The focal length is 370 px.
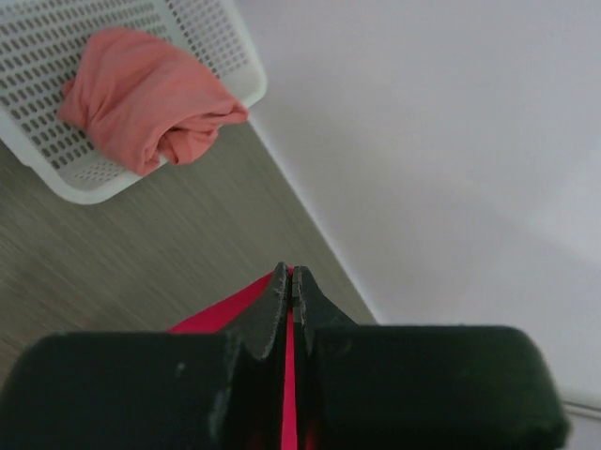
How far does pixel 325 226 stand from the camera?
802 millimetres

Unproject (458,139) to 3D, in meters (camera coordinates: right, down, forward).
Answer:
(0.225, -0.126, 0.524)

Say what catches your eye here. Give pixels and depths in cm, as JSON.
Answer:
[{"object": "crumpled orange shirt", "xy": [150, 97], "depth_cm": 39.1}]

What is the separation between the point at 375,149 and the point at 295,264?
0.917 ft

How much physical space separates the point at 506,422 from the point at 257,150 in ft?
2.226

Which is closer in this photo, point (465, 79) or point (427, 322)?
point (465, 79)

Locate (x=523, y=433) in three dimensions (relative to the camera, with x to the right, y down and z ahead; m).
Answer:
(0.018, 0.017, 0.029)

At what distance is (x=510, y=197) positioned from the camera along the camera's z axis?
0.553 metres

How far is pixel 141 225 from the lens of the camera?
508 mm

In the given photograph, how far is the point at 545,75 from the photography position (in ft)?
1.384

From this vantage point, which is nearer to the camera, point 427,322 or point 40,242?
point 40,242

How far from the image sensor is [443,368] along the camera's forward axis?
32mm

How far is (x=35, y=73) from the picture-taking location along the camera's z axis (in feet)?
1.368

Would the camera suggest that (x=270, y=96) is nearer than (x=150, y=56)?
No

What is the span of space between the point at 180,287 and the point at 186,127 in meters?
0.242

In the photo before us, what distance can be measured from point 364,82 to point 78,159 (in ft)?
1.286

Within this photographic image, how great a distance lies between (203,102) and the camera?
423mm

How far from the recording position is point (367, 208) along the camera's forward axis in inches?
27.84
